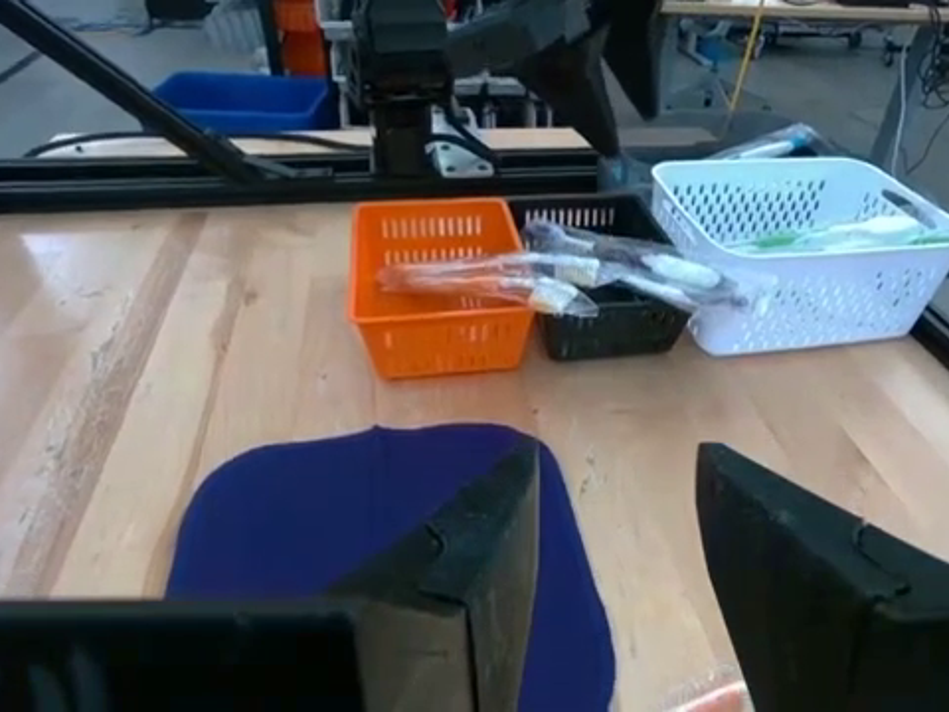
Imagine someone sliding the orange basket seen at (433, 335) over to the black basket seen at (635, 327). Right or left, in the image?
right
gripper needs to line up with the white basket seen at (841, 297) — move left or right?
right
